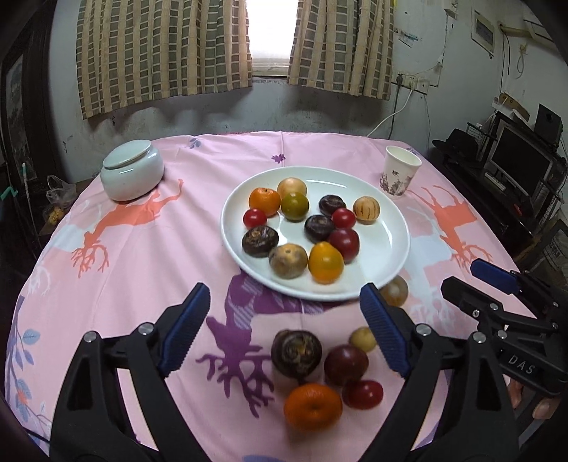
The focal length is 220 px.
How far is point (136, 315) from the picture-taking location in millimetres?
188

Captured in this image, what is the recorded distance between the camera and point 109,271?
0.723 feet

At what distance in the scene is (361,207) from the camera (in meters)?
0.295

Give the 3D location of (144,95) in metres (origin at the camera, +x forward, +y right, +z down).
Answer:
(0.729, -0.652, -0.610)

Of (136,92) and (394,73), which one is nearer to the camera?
(136,92)

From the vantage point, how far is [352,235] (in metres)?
0.241

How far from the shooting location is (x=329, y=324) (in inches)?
8.03

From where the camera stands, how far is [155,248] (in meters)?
0.260

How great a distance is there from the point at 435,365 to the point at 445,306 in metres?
0.231

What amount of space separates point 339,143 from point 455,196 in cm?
31.6

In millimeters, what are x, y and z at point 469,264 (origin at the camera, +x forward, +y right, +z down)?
(251, 296, 62)

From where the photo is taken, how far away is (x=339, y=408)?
11.8 cm

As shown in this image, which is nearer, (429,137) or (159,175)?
(159,175)

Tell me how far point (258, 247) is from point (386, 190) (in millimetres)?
267

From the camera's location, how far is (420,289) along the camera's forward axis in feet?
0.763

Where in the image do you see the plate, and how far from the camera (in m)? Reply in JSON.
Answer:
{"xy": [391, 263], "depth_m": 0.240}

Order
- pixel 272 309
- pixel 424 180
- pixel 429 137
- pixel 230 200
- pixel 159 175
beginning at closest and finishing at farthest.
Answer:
pixel 272 309, pixel 230 200, pixel 159 175, pixel 424 180, pixel 429 137

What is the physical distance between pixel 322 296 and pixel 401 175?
268 millimetres
